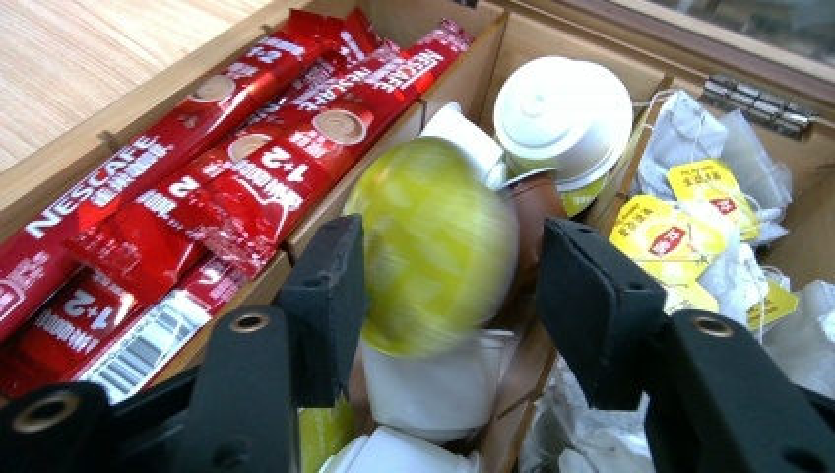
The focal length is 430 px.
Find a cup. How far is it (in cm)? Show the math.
Pixel: (564, 103)
Opposite edges: (546, 166), (581, 62)
Size in pixels = sqrt((581 - 546)**2 + (166 - 62)**2) = 110 px
Physical size ~ 4.0 cm
Distance from the camera = focal length * physical size / size in pixels = 430 * 4.0 / 110 = 15.6 cm
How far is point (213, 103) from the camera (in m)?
0.133
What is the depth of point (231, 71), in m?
0.142
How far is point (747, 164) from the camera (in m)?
0.159
